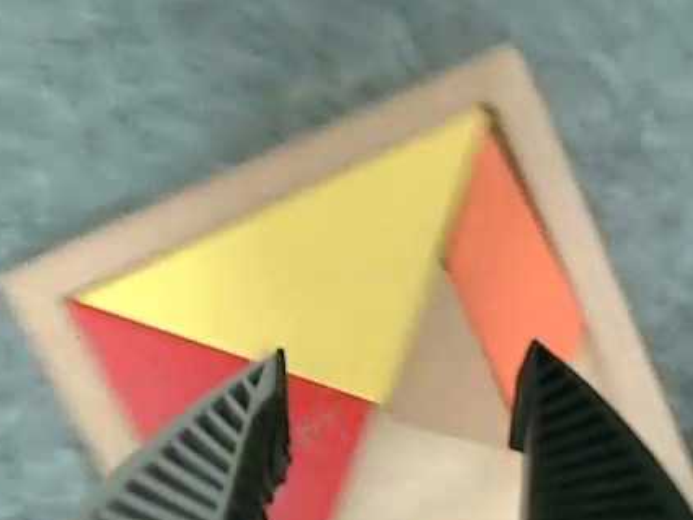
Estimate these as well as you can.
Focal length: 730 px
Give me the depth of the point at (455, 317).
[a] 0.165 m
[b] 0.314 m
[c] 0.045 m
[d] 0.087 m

[a] 0.165 m

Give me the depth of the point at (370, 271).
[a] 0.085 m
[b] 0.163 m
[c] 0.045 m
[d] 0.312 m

[b] 0.163 m

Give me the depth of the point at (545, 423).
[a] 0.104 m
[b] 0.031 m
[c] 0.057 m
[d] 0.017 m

[a] 0.104 m

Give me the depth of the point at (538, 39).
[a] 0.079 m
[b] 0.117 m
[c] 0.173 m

[c] 0.173 m

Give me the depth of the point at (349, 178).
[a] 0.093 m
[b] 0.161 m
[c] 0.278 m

[b] 0.161 m

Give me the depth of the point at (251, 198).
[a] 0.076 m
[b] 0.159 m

[b] 0.159 m

